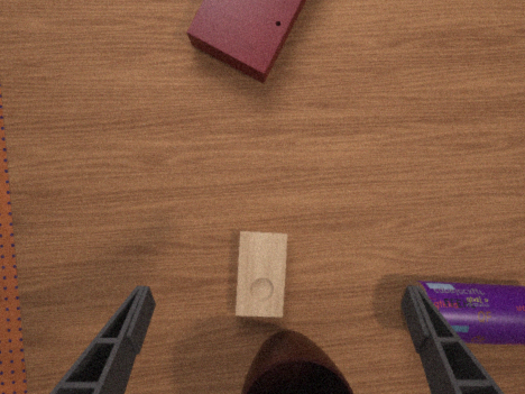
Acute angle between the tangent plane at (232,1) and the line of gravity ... 90°
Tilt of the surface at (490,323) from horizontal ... 3°
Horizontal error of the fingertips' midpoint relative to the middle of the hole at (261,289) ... 1.6 inches
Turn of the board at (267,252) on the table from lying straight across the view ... 87°
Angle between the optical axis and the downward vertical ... 1°
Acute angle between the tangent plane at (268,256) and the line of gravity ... 90°
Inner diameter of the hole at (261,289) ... 0.9 inches
